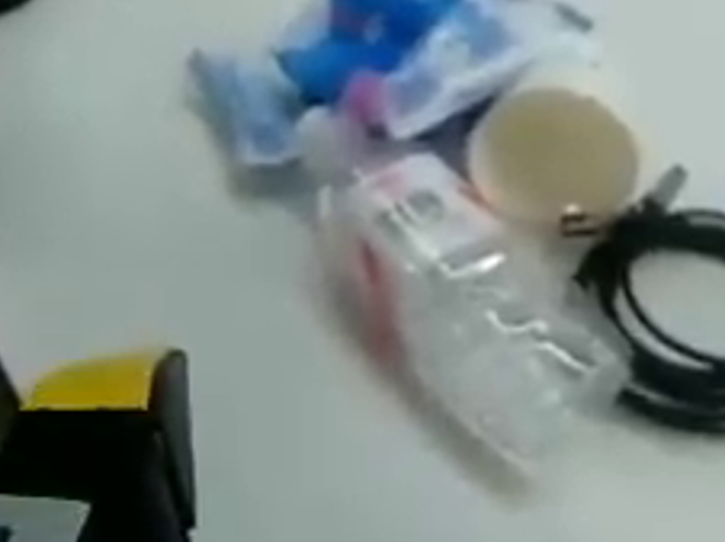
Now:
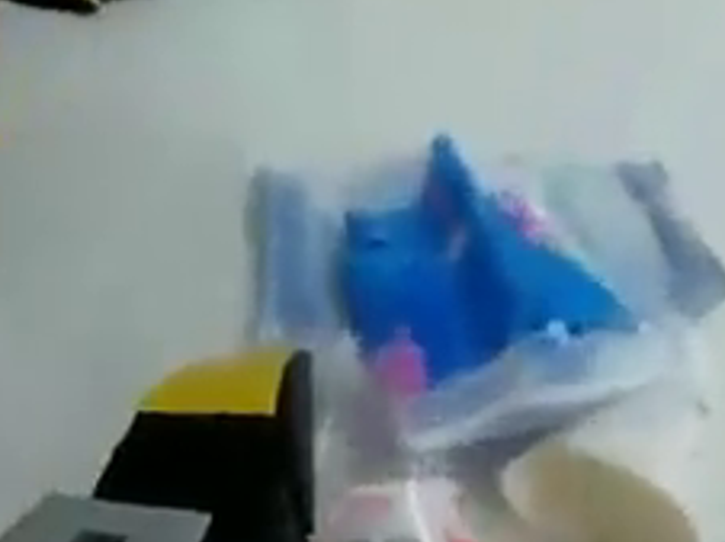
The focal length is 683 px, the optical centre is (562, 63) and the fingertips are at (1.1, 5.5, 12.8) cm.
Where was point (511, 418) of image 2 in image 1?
[465, 92]
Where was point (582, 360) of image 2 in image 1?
[498, 29]
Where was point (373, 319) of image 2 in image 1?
[328, 86]
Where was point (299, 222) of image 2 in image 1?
[239, 85]
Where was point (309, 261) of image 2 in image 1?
[256, 105]
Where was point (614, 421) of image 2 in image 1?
[539, 69]
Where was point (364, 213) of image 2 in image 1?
[290, 50]
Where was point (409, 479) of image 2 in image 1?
[406, 158]
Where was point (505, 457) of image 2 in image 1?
[470, 127]
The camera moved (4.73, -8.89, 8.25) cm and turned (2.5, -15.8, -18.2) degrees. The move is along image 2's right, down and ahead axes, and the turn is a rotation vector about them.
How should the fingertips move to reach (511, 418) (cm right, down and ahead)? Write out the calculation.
In image 1: (465, 92)
Lens distortion: too large to triangulate
Depth by eye ≈ 18.9 cm
Right of the camera ≈ -1.6 cm
Down from the camera ≈ 10.9 cm
From the fingertips = (right, down, depth) − fingertips = (-1.6, 10.9, 18.9) − (1.1, 5.5, 12.8) = (-2.7, 5.4, 6.1) cm
Would the fingertips close on that exact spot? no
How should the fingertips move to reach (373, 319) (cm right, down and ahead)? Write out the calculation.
In image 1: (328, 86)
Lens distortion: too large to triangulate
Depth by eye ≈ 23.1 cm
Right of the camera ≈ -6.9 cm
Down from the camera ≈ 9.4 cm
From the fingertips = (right, down, depth) − fingertips = (-6.9, 9.4, 23.1) − (1.1, 5.5, 12.8) = (-8.0, 3.9, 10.3) cm
Would the fingertips close on that exact spot? no
